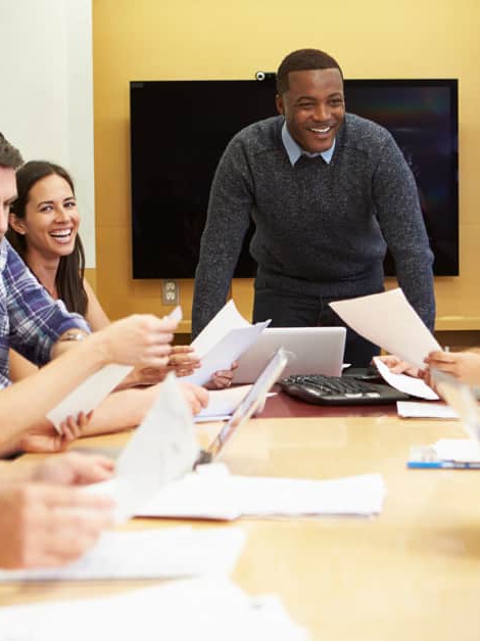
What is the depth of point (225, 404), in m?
2.338
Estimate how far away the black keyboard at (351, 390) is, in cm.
256.8
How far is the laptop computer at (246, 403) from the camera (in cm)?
173.2
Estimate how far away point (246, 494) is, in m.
1.495
